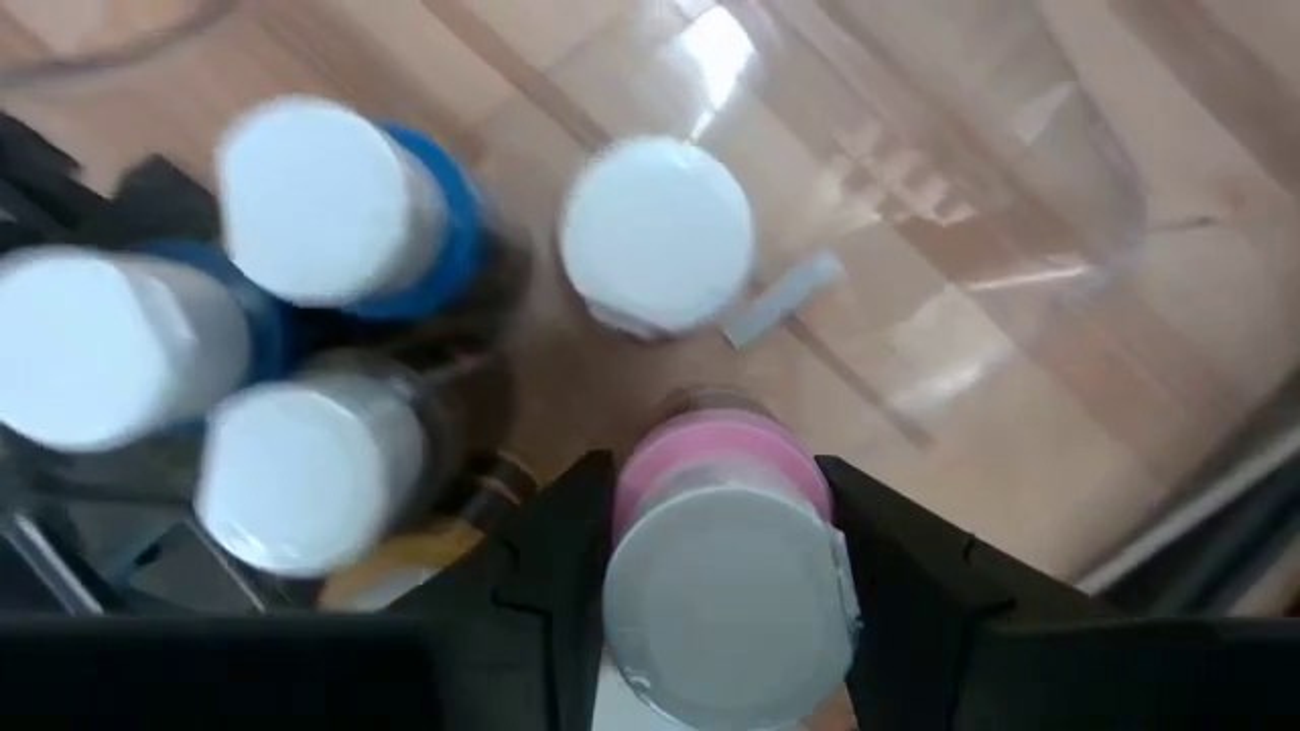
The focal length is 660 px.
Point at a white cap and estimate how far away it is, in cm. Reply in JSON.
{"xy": [332, 200], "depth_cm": 8.7}
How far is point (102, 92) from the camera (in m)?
0.180
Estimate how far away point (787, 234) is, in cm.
19.4
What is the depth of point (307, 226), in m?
0.087
